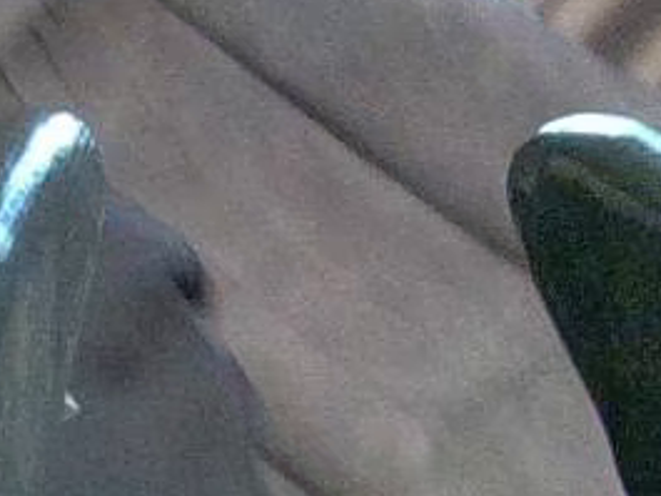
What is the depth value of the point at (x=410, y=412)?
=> It's about 995 mm away.
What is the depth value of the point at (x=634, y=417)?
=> It's about 84 mm away.
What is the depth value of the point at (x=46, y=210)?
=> It's about 77 mm away.
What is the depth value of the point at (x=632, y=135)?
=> It's about 98 mm away.
